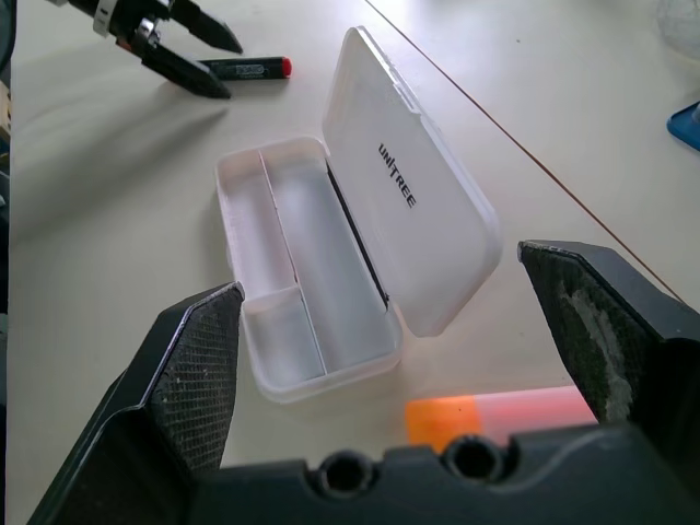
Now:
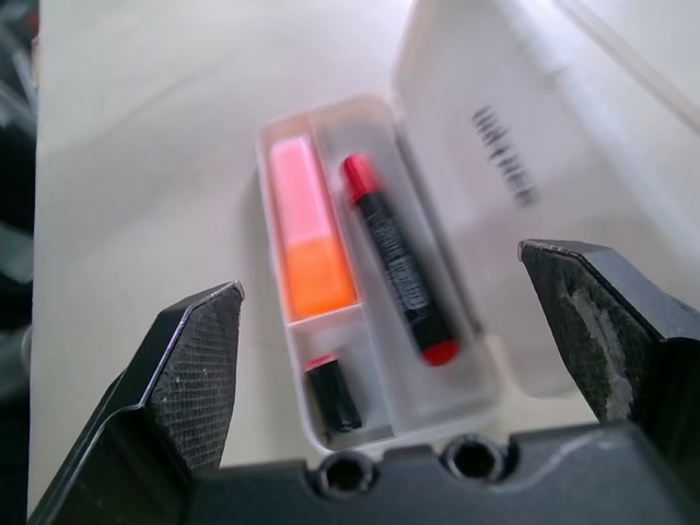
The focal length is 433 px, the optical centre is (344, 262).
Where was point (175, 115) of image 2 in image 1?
[147, 150]
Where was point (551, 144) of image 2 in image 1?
[422, 164]
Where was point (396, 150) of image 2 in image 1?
[328, 177]
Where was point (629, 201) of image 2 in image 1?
[460, 193]
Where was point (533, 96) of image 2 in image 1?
[411, 134]
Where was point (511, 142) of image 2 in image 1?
[400, 165]
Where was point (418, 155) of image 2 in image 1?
[343, 180]
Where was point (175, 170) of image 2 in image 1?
[148, 193]
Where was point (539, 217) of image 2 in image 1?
[419, 212]
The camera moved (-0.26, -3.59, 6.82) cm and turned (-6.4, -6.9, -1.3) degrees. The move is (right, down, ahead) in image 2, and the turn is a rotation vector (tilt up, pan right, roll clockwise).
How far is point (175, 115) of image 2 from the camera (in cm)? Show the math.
In image 1: (147, 150)
Lens distortion: small
Without the rotation = (147, 150) rotated by (6.4, 6.9, 1.3) degrees = (204, 99)
Disparity in x = 204 - 175 = 29 px
Pixels from centre = 204 - 344 = -140 px
Depth = (focal length × move right - pixels from centre × move ahead) / disparity = (433 × (-0.26) - (-140) × 6.82) / 29 = (-112.58 - (-954.8)) / 29 = 842.22 / 29 = 29.0 cm
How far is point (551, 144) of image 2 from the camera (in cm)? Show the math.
In image 1: (422, 164)
Lens distortion: small
Without the rotation = (422, 164) rotated by (6.4, 6.9, 1.3) degrees = (484, 110)
Disparity in x = 484 - 551 = -67 px
Pixels from centre = 484 - 344 = 140 px
Depth = (focal length × move right - pixels from centre × move ahead) / disparity = (433 × (-0.26) - 140 × 6.82) / (-67) = (-112.58 - 954.8) / (-67) = -1067.38 / (-67) = 15.9 cm
